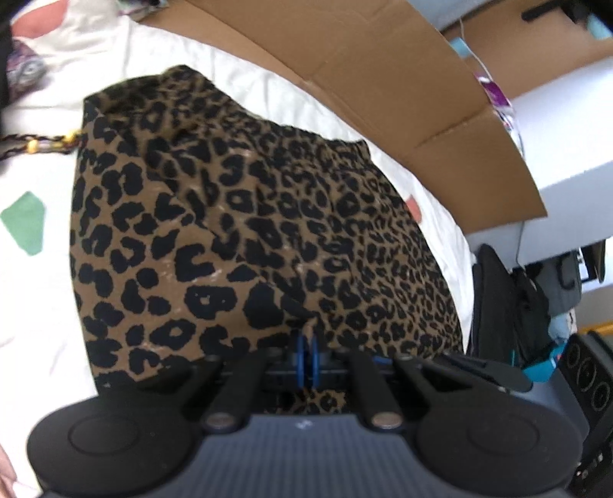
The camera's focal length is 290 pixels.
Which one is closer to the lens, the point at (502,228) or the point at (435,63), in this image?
the point at (435,63)
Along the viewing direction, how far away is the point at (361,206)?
0.304 m
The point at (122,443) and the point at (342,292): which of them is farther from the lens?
the point at (342,292)
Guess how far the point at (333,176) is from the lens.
0.290 m
